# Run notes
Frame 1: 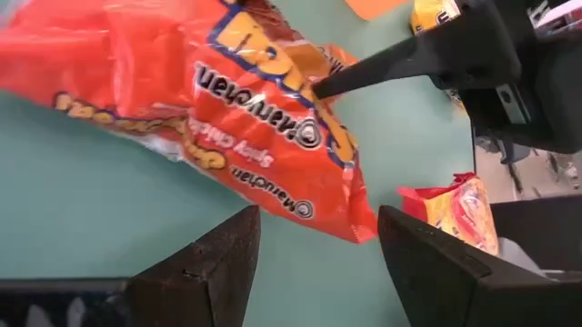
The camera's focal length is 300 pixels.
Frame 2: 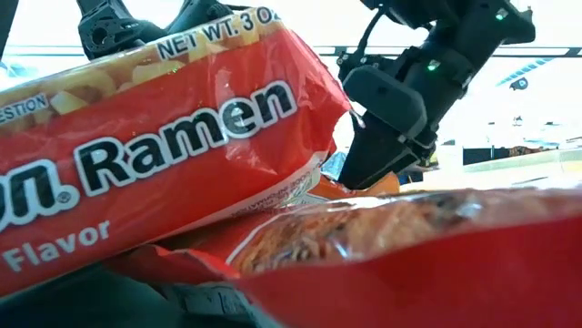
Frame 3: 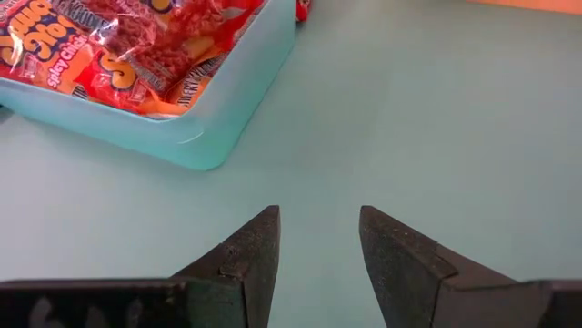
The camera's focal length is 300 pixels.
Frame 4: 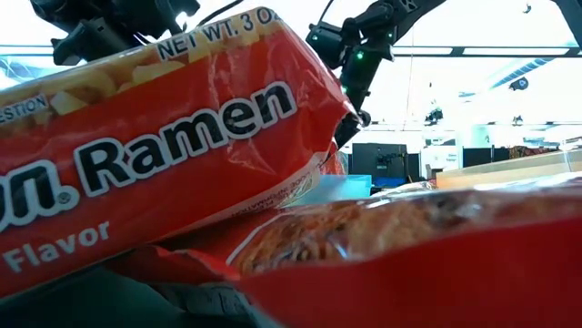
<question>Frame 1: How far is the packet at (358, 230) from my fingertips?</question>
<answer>1.8 cm.</answer>
